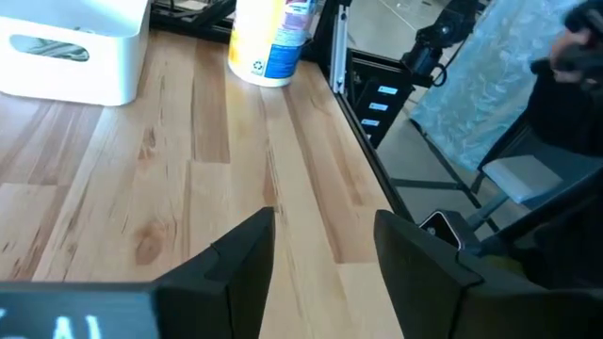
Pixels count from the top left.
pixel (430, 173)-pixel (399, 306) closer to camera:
pixel (399, 306)
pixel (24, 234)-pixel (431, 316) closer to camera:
pixel (431, 316)
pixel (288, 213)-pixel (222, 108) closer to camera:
pixel (288, 213)
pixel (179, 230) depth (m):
0.252
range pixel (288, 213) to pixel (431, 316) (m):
0.235
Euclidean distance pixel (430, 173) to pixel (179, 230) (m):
2.095
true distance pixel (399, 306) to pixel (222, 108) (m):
0.357
